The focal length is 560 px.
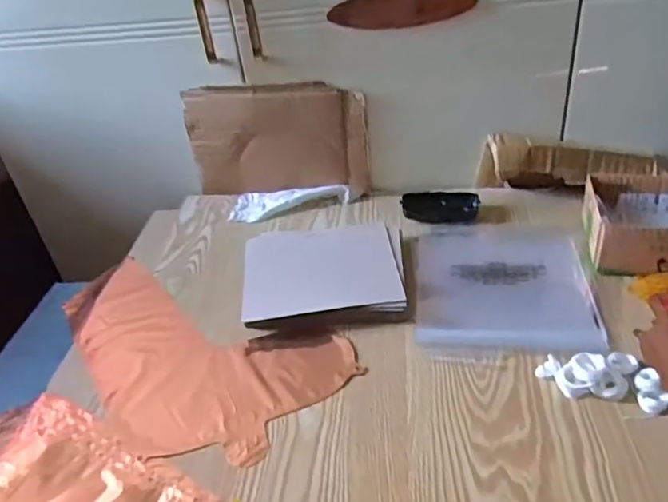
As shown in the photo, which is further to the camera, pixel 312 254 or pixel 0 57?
pixel 0 57

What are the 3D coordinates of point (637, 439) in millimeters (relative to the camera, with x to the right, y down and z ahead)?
(274, 170, 506)

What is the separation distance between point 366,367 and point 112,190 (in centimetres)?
75.3

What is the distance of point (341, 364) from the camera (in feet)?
2.010

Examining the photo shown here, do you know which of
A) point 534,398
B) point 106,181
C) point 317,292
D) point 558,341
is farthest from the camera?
point 106,181

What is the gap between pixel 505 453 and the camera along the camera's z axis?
506 millimetres

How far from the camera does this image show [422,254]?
0.754 meters

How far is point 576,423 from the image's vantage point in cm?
52.5

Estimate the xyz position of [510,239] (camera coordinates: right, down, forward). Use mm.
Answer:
(241, -16, 764)

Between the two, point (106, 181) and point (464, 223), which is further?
point (106, 181)

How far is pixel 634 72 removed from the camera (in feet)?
3.593

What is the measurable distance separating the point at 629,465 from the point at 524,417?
0.304 ft

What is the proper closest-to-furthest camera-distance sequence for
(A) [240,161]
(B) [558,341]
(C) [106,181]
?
(B) [558,341]
(A) [240,161]
(C) [106,181]

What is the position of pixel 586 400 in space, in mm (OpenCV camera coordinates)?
(245, 145, 546)

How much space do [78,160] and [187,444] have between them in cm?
73.3

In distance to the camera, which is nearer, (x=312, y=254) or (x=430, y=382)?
(x=430, y=382)

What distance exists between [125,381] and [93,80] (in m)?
0.625

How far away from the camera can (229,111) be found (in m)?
0.855

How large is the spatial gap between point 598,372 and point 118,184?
94.0 centimetres

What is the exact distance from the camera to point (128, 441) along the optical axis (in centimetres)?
55.5

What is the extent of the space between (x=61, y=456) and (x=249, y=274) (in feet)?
0.956

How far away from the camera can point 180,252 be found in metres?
0.830

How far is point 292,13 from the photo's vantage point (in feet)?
2.524
